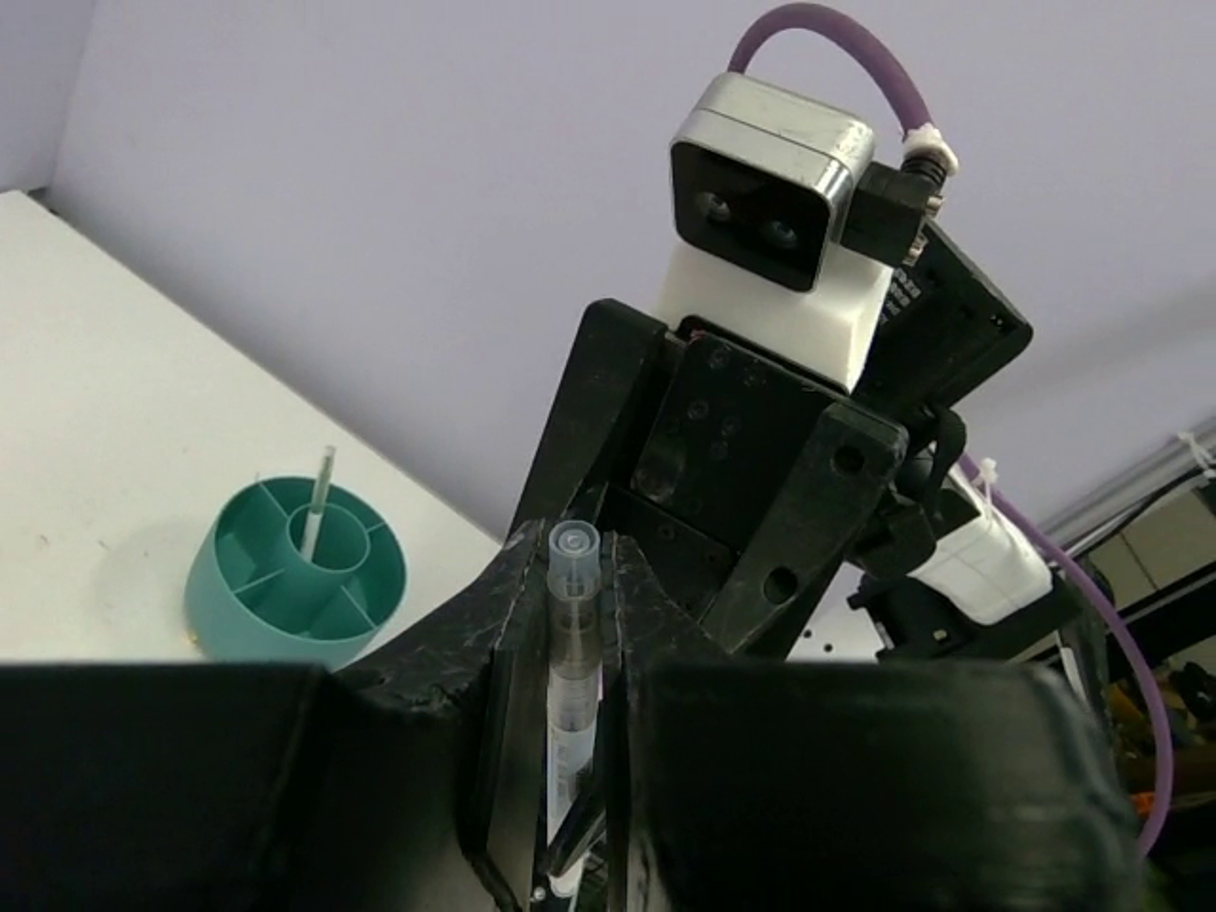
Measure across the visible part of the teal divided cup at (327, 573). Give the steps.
Actual size ≈ 15.3 cm
Edges: (194, 564), (405, 579)
Size in pixels = √((405 − 194)² + (579 − 564)²) = 212 px
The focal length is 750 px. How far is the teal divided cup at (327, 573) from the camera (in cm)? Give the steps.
Distance = focal length × actual size / size in pixels = 750 × 15.3 / 212 = 54.1 cm
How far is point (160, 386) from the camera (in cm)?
68.8
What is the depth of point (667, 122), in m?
0.627
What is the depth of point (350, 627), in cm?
56.4
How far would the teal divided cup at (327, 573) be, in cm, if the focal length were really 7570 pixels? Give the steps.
Distance = focal length × actual size / size in pixels = 7570 × 15.3 / 212 = 546.3 cm
